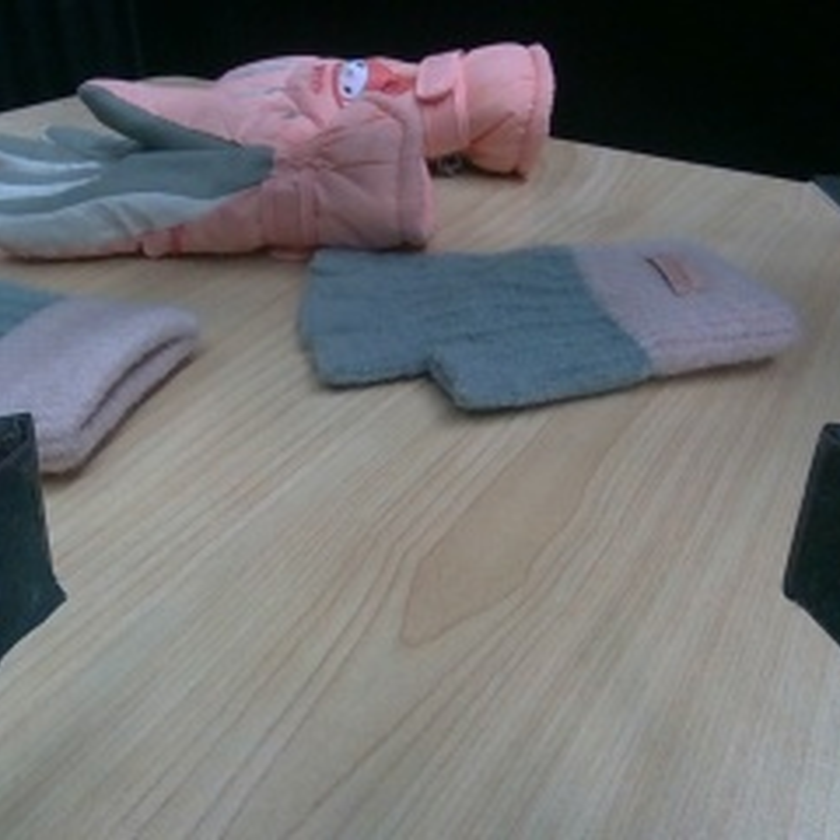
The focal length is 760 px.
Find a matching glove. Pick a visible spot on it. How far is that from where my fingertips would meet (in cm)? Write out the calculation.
Where the fingertips would meet: at (411, 471), depth: about 11.4 cm
Matching glove: at (540, 323), depth: about 25.7 cm
Ahead = object depth - fingertip depth = 25.7 - 11.4 = 14.3 cm
Right of the fingertips: about 5.6 cm
Down from the fingertips: about -4.0 cm
Total distance = sqrt(ahead^2 + right^2 + down^2) = sqrt(14.3^2 + 5.6^2 + (-4.0)^2) = 15.9 cm
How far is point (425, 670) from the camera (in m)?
0.155
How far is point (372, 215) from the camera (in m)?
0.295
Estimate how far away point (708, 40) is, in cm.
47.6
